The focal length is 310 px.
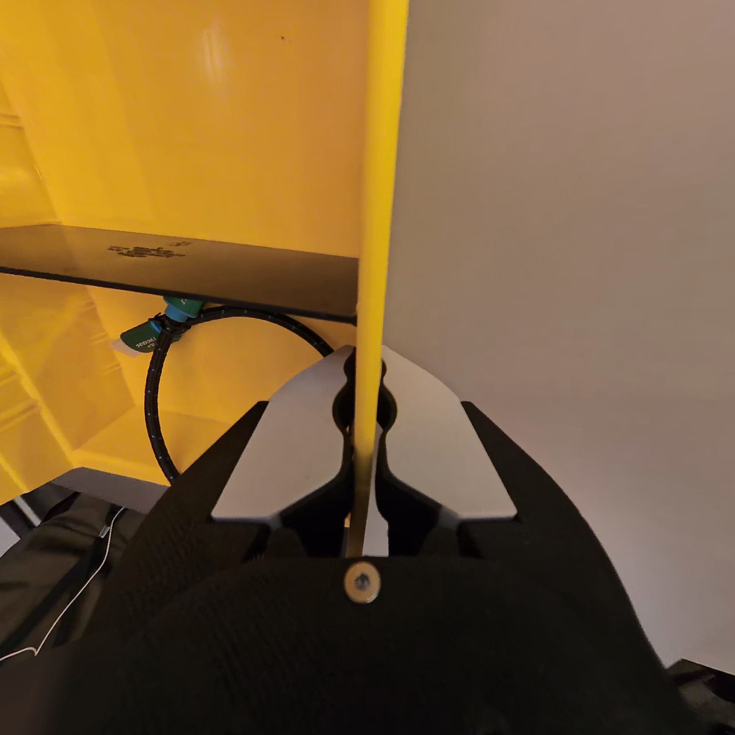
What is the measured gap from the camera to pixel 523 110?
0.11 meters

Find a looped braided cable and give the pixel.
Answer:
[152, 397]

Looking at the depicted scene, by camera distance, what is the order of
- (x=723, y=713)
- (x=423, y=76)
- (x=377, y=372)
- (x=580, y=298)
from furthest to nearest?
(x=723, y=713)
(x=580, y=298)
(x=423, y=76)
(x=377, y=372)

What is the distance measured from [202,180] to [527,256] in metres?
0.15

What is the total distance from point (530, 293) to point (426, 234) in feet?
0.18

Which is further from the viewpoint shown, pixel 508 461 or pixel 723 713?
pixel 723 713

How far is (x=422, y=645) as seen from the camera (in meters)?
0.04

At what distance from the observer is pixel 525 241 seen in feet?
0.43

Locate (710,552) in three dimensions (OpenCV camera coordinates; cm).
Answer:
(20.4, 11.1, 18.4)

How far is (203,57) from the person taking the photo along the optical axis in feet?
0.40

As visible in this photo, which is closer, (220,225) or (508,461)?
(508,461)

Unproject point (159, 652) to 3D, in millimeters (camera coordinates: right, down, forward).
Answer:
(-29, 40, 43)

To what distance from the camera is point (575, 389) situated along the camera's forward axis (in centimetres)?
15.8

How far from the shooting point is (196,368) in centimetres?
20.0

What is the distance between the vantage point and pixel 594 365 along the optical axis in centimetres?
15.0

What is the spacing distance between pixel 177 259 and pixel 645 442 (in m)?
0.24

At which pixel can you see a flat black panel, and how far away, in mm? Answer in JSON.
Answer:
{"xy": [179, 270], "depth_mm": 119}

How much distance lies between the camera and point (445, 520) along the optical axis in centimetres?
6.4

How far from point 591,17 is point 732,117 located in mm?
56
